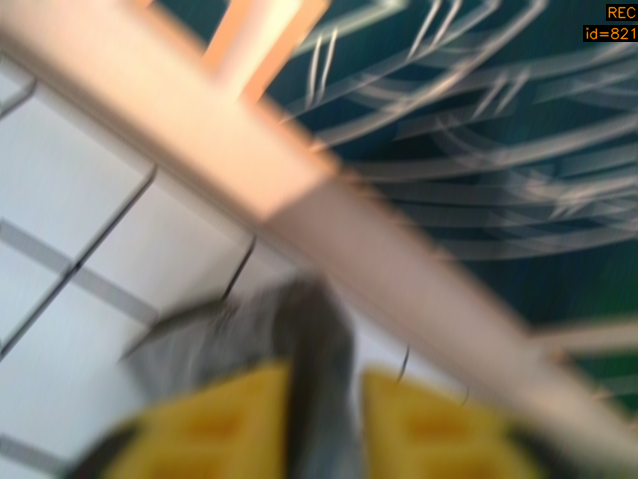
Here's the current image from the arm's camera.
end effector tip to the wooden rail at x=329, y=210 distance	8.9 inches
